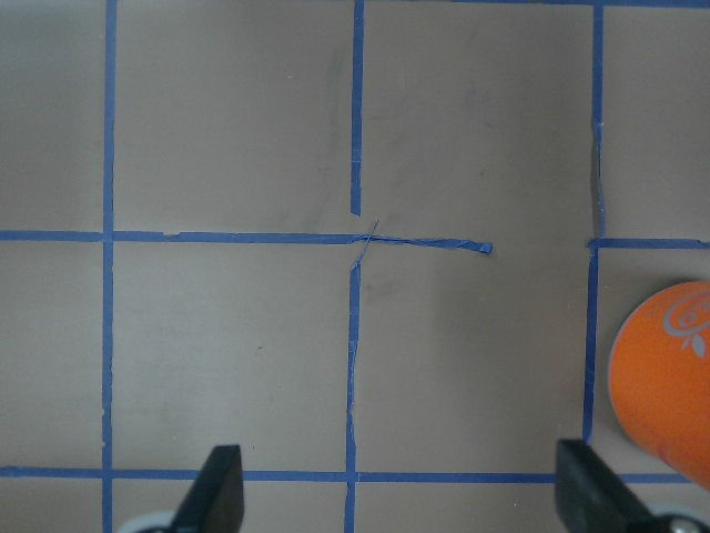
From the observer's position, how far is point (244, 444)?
51.6cm

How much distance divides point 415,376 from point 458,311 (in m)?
0.078

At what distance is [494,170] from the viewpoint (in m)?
0.509

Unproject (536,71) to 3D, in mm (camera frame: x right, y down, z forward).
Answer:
(177, -193, 506)

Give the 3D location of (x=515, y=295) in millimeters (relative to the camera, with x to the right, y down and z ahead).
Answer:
(158, 27, 513)

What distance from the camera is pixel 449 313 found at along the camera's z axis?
0.513 m

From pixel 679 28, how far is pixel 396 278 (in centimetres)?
37.3

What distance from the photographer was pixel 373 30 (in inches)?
19.81

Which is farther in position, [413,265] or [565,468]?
[413,265]

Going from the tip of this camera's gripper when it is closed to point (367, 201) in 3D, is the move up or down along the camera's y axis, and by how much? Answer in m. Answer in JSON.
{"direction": "up", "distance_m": 0.124}

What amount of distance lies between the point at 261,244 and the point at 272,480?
0.776 ft

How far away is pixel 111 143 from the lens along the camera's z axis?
1.656 feet

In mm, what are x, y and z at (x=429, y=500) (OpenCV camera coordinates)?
(74, 234, 519)

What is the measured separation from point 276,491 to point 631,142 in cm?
49.6

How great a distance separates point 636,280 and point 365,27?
36.7cm

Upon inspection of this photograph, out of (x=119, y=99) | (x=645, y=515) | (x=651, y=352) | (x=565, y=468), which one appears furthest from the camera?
(x=119, y=99)

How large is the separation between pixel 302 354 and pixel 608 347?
0.306 meters

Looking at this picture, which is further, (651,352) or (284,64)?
(284,64)

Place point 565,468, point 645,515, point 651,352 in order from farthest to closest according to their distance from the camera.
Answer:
1. point 651,352
2. point 565,468
3. point 645,515

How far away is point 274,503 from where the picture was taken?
0.518 metres

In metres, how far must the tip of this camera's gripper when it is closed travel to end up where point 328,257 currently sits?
0.359

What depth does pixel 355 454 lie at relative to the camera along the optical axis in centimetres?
51.7

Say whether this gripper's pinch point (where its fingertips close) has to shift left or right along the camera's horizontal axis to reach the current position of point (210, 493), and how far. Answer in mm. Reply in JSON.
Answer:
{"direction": "left", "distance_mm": 46}

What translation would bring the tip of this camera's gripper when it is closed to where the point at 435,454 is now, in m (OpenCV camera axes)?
(0.067, 0.129, 0.357)

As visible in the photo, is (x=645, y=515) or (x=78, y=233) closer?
(x=645, y=515)

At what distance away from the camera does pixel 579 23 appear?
1.656 feet

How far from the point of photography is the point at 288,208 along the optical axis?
0.508 metres
